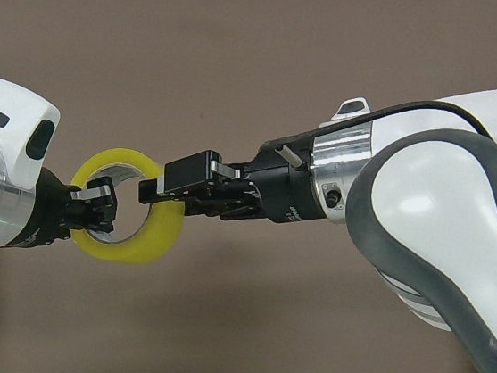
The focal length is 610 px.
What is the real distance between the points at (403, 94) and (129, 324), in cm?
50.9
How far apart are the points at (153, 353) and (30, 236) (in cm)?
37.7
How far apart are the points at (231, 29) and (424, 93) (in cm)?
29.1
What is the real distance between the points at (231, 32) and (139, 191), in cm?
40.3
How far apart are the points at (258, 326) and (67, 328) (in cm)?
26.4
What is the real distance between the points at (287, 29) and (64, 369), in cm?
57.9
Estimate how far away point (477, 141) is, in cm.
35.0
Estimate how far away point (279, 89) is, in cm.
87.7
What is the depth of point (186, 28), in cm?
88.1
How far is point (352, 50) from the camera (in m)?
0.882
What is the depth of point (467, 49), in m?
0.880
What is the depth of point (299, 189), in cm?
50.3
